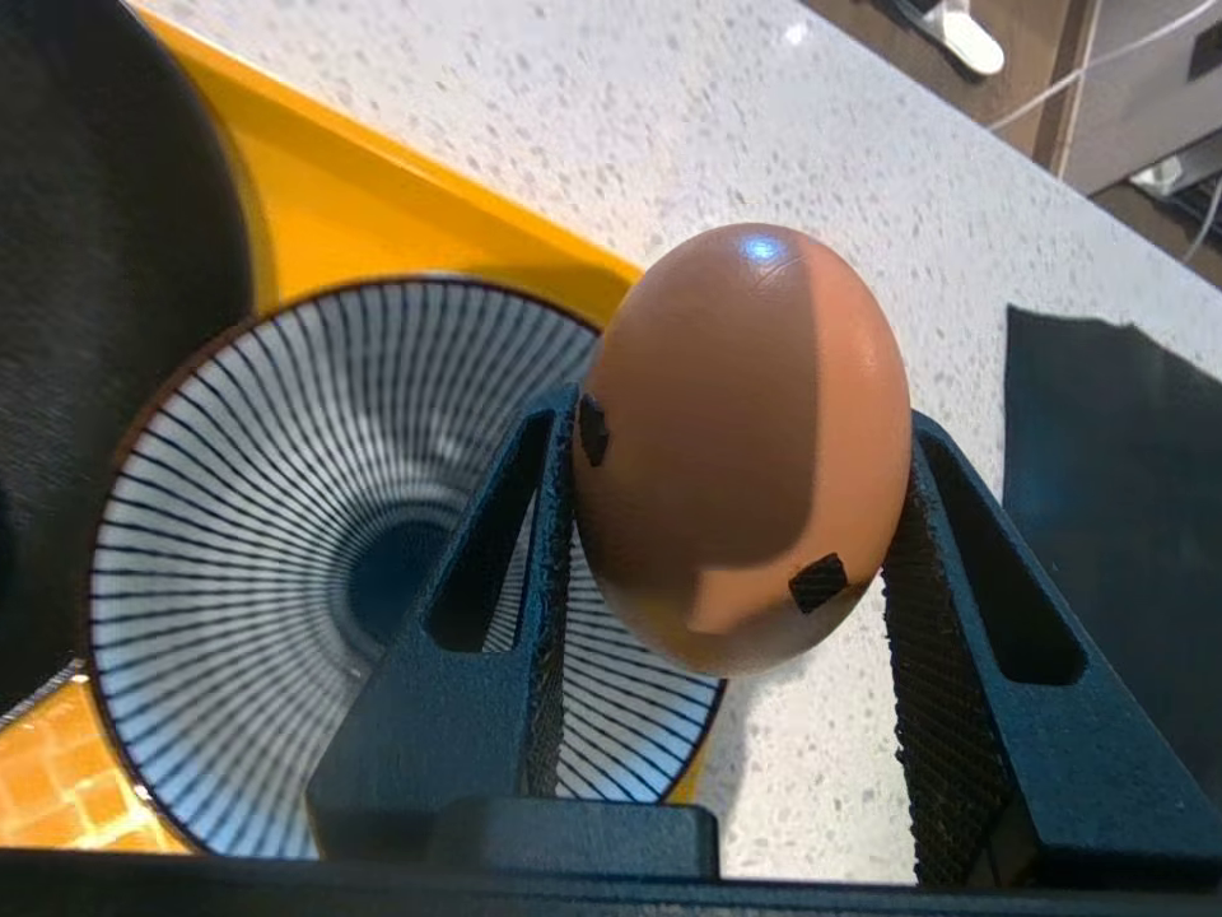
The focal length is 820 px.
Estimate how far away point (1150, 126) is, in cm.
131.2
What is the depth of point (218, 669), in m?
0.152
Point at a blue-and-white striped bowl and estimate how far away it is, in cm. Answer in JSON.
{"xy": [308, 456], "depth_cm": 17.3}
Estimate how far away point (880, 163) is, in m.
0.284
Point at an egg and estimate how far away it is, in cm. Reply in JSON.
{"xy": [744, 403], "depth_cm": 8.9}
